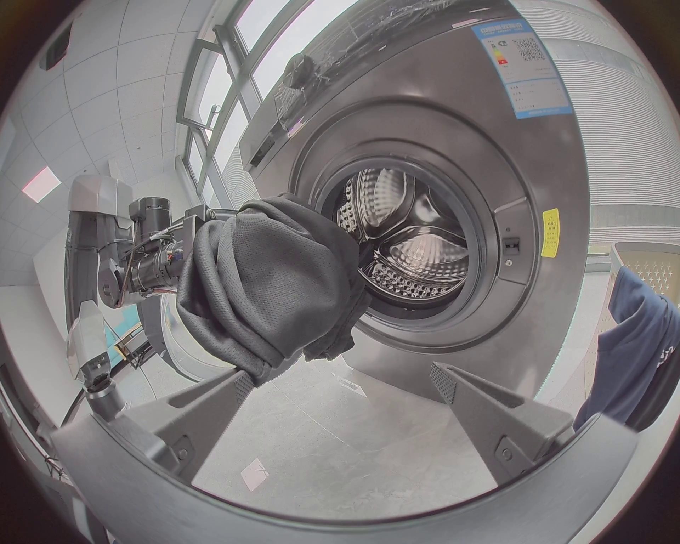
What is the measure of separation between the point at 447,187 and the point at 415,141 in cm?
6.7

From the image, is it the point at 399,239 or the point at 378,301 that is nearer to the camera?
the point at 378,301

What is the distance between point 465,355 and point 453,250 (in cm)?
32.0

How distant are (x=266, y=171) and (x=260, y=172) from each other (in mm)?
30

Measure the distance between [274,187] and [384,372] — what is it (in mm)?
582

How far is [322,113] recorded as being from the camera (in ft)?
0.71

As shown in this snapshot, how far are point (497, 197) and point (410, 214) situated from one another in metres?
0.37

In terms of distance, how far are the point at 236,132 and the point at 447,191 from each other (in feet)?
7.07

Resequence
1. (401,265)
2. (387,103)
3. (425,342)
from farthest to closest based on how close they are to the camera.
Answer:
(401,265), (425,342), (387,103)

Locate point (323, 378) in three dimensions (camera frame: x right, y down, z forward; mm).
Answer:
(-68, 428, 667)

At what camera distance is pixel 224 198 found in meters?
2.16

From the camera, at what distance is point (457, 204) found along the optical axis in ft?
0.61

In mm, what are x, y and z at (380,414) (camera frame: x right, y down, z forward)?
(119, 431, 456)

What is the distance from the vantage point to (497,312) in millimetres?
213

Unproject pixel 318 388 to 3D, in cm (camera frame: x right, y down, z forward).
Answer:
(-8.3, 45.1, 62.7)

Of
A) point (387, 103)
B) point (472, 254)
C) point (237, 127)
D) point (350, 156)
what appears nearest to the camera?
point (387, 103)

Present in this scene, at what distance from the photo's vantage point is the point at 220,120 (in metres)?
1.44

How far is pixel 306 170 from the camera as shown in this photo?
1.007 feet

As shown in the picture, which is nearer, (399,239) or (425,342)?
(425,342)

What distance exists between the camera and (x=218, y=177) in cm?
205.7

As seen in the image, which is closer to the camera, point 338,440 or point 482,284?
point 482,284

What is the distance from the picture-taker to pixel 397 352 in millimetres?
410

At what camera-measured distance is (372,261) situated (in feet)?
2.15
